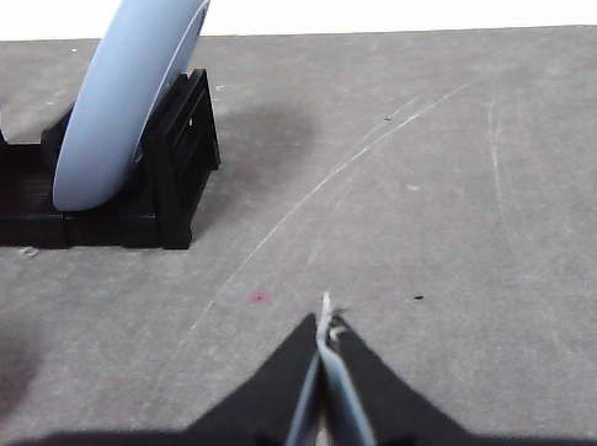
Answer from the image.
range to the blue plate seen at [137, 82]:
0.285 m.
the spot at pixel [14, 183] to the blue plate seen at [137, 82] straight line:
0.198 m.
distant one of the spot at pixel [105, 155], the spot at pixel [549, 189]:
The spot at pixel [549, 189].
